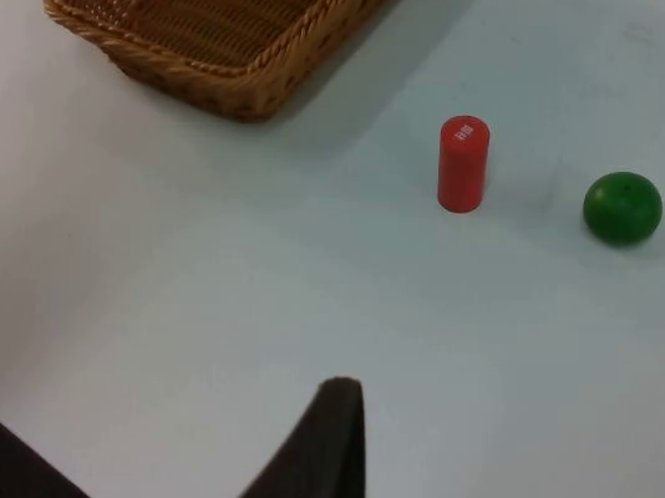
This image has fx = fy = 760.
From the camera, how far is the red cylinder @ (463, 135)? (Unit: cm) About 43.3 cm.
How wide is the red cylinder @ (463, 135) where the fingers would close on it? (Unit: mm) About 28 mm.
